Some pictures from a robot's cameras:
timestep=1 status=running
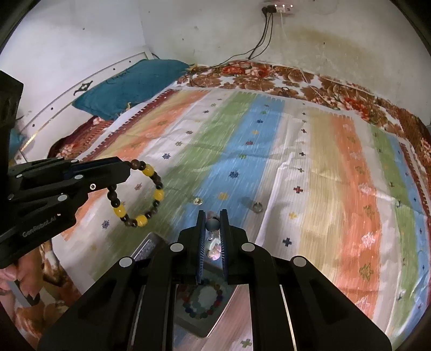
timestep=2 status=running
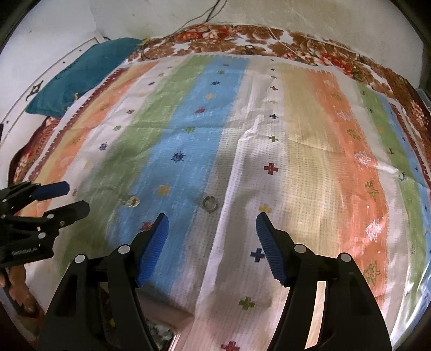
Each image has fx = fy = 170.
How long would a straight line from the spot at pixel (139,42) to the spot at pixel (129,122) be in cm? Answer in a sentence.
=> The distance of the spot at pixel (139,42) from the spot at pixel (129,122) is about 73.2 centimeters.
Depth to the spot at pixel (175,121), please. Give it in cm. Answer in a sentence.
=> The distance from the camera to the spot at pixel (175,121) is 30.0 centimeters.
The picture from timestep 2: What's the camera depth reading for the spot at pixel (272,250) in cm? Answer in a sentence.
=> The spot at pixel (272,250) has a depth from the camera of 8.4 centimeters.
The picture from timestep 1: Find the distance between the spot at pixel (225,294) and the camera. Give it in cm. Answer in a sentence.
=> Seen from the camera, the spot at pixel (225,294) lies at a depth of 19.8 centimeters.
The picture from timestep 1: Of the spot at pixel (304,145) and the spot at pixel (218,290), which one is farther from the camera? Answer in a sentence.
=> Depth comparison of the spot at pixel (218,290) and the spot at pixel (304,145): the farther is the spot at pixel (304,145).
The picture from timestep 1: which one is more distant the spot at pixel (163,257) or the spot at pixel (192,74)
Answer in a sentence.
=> Of the spot at pixel (163,257) and the spot at pixel (192,74), the one farther from the camera is the spot at pixel (192,74).
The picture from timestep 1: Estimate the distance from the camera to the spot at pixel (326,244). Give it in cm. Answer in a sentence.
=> Relative to the camera, the spot at pixel (326,244) sits at a depth of 22.6 centimeters.
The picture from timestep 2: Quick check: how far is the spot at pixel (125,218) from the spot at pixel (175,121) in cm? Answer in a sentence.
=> From the spot at pixel (125,218) to the spot at pixel (175,121) it is 19.6 centimeters.
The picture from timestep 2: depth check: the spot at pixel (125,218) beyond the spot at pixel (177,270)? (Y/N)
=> Y
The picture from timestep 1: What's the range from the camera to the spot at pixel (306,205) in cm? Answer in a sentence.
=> The range from the camera to the spot at pixel (306,205) is 28.1 centimeters.
